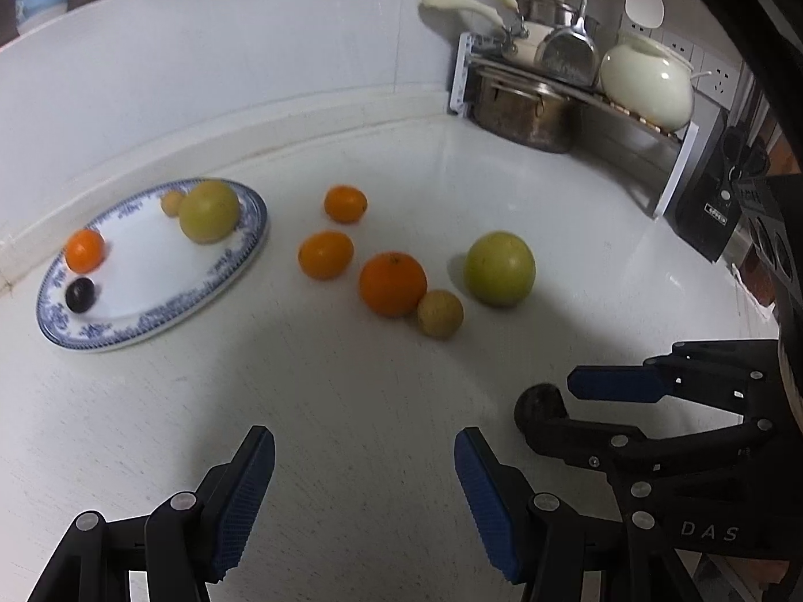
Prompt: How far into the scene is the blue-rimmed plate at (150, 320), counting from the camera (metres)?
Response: 0.194 m or so.

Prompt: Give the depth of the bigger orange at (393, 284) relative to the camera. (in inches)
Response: Around 7.8 in.

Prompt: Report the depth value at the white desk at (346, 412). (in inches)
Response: It's roughly 7.0 in from the lens.

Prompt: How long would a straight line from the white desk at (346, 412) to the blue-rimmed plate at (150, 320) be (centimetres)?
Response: 13.6 cm

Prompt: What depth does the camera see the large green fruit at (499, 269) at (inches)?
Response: The large green fruit at (499, 269) sits about 8.0 in away.

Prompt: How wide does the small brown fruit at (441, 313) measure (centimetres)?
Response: That'd be about 2.7 cm.

